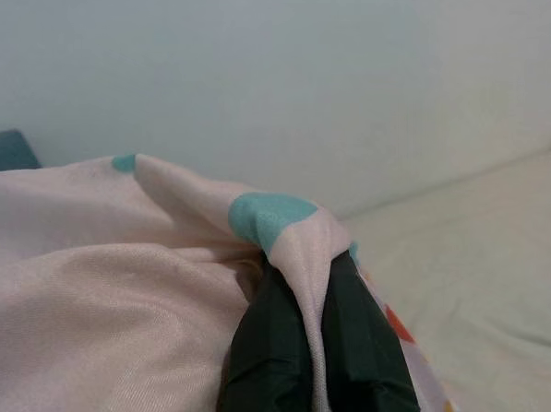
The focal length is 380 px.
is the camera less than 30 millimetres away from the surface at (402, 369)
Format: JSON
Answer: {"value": false}
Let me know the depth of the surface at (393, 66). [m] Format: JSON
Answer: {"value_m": 0.887}
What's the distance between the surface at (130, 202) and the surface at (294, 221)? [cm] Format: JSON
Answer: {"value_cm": 6.2}
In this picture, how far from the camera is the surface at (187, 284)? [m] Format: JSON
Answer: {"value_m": 0.094}
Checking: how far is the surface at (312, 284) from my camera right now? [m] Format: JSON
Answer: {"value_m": 0.073}
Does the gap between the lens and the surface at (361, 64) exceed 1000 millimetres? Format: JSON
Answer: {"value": false}
